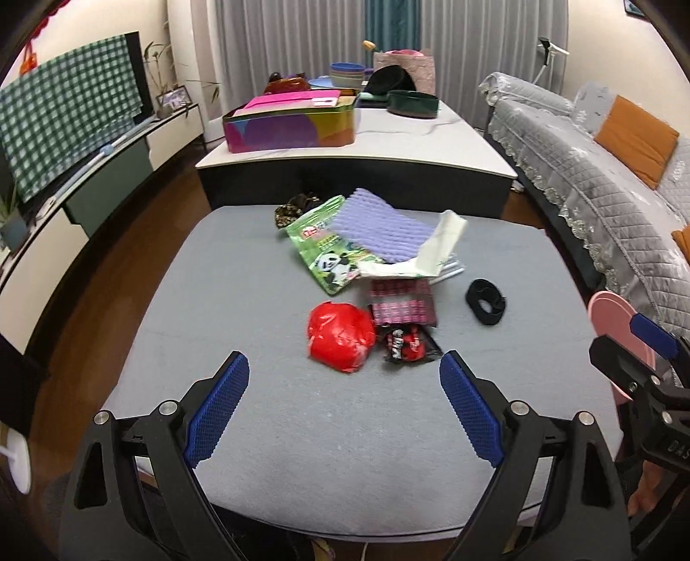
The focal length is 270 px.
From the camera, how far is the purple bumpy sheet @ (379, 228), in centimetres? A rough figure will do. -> Estimated at 36 centimetres.
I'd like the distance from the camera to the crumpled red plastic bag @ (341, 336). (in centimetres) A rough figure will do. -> That's 26 centimetres.
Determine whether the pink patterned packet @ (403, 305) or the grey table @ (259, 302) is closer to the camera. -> The pink patterned packet is the nearer one.
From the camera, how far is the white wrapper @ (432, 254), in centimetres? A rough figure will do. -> Somewhere near 28 centimetres.
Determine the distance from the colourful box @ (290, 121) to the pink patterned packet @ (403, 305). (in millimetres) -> It comes to 346 millimetres.
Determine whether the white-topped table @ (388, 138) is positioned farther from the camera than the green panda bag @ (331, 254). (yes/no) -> Yes
